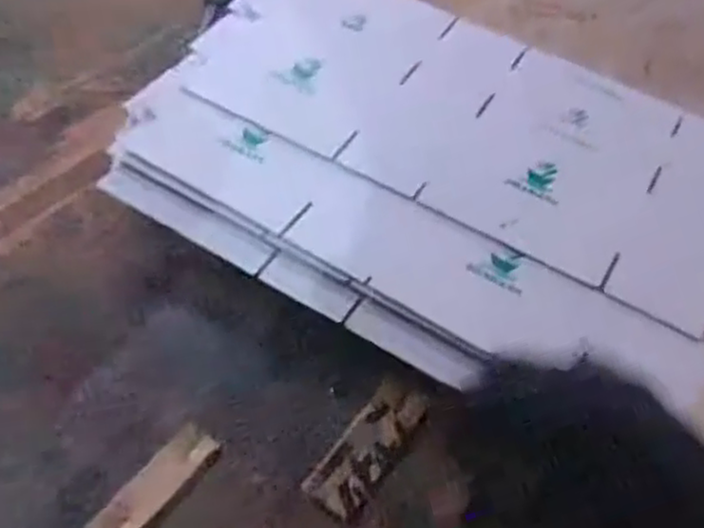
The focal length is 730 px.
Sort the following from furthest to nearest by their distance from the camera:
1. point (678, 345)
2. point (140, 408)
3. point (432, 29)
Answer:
point (432, 29), point (140, 408), point (678, 345)

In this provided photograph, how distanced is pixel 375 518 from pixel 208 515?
10.6cm

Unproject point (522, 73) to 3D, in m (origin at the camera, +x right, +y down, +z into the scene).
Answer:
(0.148, -0.166, 0.624)

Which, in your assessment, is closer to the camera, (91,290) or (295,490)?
(295,490)

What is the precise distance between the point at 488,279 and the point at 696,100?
1607 millimetres

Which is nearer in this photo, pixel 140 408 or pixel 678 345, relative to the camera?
pixel 678 345

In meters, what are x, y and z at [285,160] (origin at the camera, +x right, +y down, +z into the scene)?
(-0.049, -0.078, 0.561)

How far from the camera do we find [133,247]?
0.597 meters

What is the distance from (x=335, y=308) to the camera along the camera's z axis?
500 mm

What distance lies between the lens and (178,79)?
612 mm

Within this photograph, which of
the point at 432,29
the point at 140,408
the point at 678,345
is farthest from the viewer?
the point at 432,29

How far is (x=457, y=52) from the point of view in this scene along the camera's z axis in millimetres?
635

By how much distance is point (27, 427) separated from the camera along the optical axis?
1.677ft

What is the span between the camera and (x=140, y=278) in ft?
1.906

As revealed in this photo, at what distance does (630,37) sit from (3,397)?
169.5 centimetres

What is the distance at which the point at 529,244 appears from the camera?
51.7 centimetres

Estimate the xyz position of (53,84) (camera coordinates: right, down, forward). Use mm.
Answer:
(-278, -169, 720)

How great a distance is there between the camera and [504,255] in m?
0.513

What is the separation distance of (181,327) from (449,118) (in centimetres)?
26.5

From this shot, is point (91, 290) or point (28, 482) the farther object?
point (91, 290)

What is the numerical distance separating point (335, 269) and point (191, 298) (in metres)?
0.127

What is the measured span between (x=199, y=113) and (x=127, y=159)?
0.065 meters

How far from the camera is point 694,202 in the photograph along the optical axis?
1.744 feet
